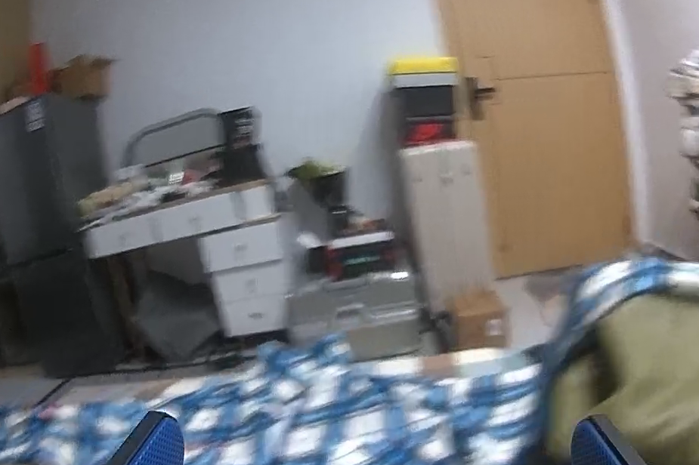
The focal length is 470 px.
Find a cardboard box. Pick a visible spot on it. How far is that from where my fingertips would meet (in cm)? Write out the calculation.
Where the fingertips would meet: at (386, 402), depth ≈ 12.9 cm
Cardboard box: at (480, 315), depth ≈ 151.4 cm
Ahead = object depth - fingertip depth = 151.4 - 12.9 = 138.5 cm
Right of the fingertips ≈ 32.1 cm
Down from the fingertips ≈ 10.0 cm
Distance = √(ahead² + right² + down²) = √(138.5² + 32.1² + 10.0²) = 142.5 cm
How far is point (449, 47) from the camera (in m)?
1.93
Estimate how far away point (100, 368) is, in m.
1.92
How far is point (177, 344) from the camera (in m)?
1.92
